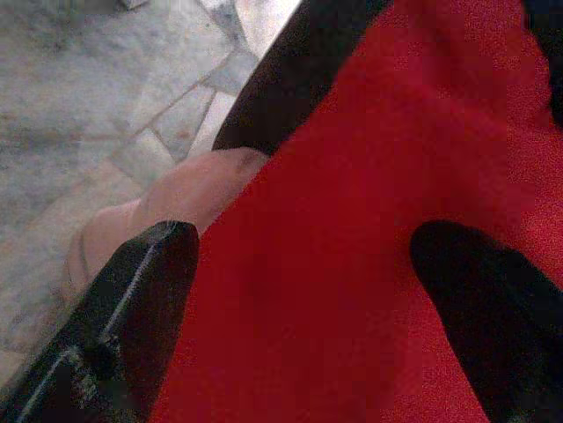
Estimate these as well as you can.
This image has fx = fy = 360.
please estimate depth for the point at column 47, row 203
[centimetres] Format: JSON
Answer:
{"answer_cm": 43.6}
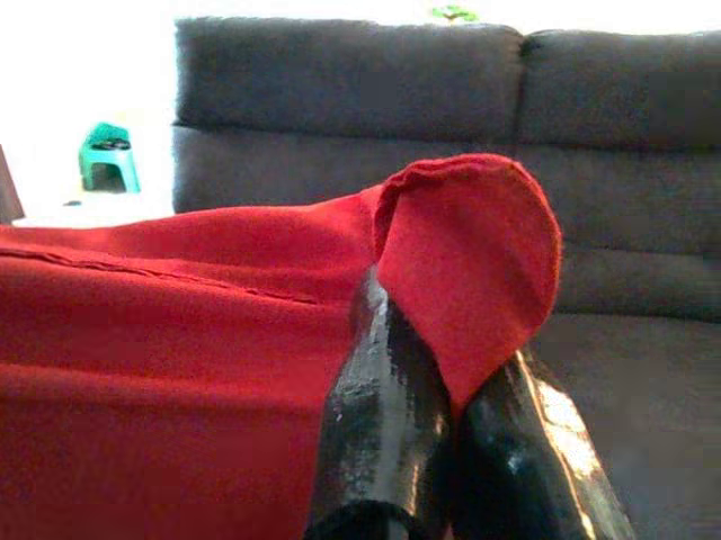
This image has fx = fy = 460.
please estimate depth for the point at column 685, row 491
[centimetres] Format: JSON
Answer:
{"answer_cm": 52.4}
